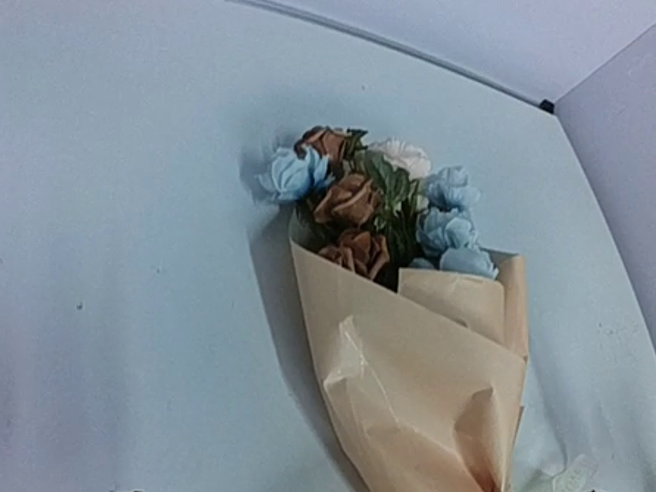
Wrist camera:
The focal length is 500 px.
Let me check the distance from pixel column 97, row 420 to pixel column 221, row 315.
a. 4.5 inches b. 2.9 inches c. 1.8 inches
a
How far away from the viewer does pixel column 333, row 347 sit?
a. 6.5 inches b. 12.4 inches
b
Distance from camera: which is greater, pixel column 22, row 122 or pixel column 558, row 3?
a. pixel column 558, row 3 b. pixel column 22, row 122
a
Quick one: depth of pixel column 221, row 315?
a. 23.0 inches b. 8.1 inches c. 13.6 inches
c
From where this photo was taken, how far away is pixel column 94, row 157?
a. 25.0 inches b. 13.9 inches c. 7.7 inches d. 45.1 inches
b
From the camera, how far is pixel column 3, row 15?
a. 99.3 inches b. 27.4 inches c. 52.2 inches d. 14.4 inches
d
